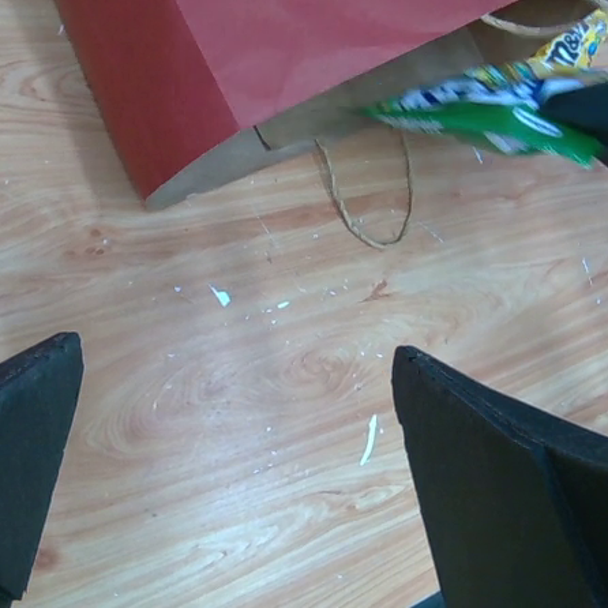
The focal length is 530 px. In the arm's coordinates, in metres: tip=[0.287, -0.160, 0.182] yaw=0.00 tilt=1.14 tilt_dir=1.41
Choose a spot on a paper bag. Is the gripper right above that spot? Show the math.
Paper bag: pixel (211, 55)
Spot straight below the gripper: (136, 380)
Gap right in the picture ≈ 0.002 m
Gap up in the picture ≈ 0.129 m
Picture right, in the arm's axes = (cos(yaw), sin(yaw)) = (cos(0.00), sin(0.00)) = (1.000, 0.000)
Picture up, in the arm's axes = (-sin(yaw), cos(yaw)) = (0.000, 1.000)
Move = gap right · picture right + gap up · picture up = 0.002 · (1.000, 0.000) + 0.129 · (0.000, 1.000) = (0.002, 0.129) m
New position = tip + move = (0.287, -0.160) + (0.002, 0.129) = (0.289, -0.031) m
Distance to move = √(0.002² + 0.129²) = 0.129 m
Lined up (within 0.02 m)? 0.129 ≥ 0.02, so no
